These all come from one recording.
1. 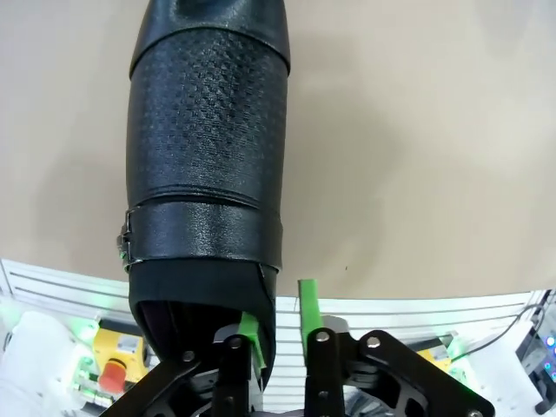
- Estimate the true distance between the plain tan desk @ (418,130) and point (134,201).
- 174mm
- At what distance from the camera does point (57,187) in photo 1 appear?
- 188mm
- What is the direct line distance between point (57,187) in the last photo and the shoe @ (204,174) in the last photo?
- 146mm
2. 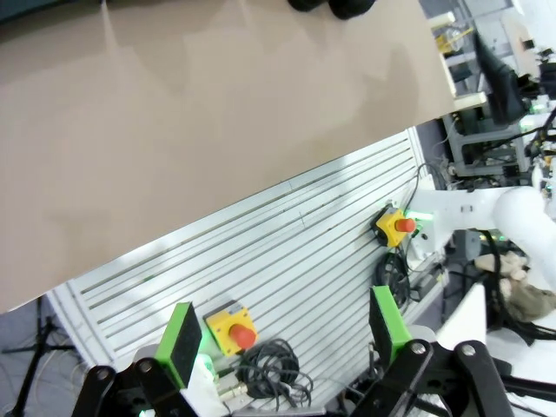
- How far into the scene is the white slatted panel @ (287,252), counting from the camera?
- 679mm
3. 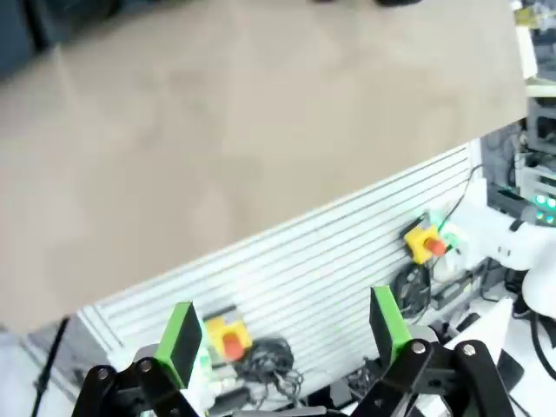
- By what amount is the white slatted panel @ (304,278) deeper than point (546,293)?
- 245mm
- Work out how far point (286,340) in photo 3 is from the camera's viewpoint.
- 710mm
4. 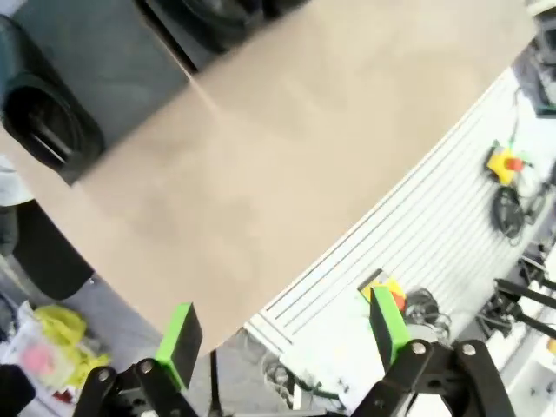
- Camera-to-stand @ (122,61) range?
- 323mm
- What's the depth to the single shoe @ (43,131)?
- 294mm
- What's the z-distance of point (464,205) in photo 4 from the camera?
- 749mm
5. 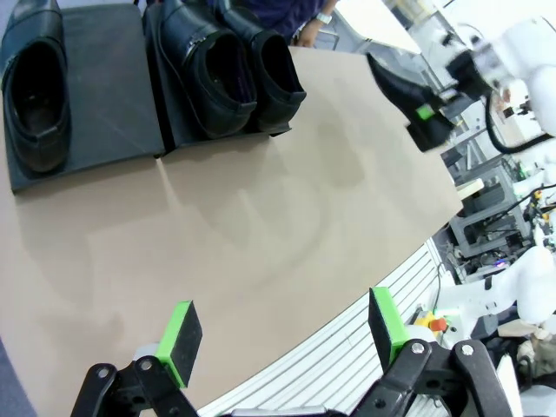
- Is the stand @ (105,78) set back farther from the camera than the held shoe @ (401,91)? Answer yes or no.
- no
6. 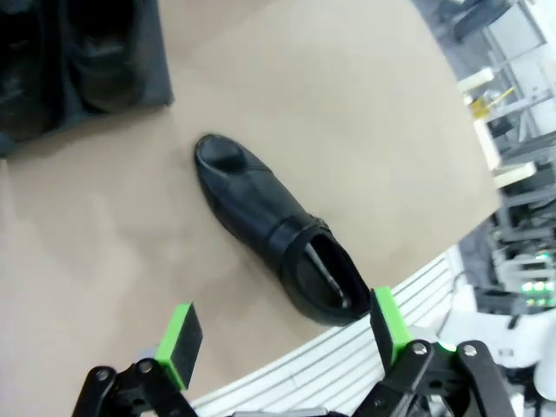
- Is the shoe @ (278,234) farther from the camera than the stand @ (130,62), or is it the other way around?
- the shoe
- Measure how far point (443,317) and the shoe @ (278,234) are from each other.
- 589mm
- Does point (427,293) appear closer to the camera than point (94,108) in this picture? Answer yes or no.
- no
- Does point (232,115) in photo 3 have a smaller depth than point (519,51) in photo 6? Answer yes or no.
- yes
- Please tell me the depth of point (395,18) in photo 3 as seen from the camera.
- 412mm
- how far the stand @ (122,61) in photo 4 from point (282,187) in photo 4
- 296mm
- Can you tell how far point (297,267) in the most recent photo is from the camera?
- 304mm
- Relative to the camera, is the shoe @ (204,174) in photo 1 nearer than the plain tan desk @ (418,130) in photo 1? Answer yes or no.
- yes
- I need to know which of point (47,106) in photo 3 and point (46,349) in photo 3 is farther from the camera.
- point (46,349) in photo 3
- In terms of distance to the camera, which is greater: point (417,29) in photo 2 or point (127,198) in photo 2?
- point (417,29) in photo 2
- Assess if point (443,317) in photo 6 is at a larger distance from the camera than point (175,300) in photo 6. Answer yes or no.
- yes
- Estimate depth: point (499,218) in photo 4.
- 757mm
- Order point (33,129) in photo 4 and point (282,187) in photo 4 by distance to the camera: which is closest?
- point (33,129) in photo 4
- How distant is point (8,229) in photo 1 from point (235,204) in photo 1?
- 228mm
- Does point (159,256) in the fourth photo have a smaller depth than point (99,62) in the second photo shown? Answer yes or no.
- no
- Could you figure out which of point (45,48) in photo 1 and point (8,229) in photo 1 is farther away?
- point (8,229) in photo 1
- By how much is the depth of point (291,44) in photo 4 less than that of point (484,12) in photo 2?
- 2459mm
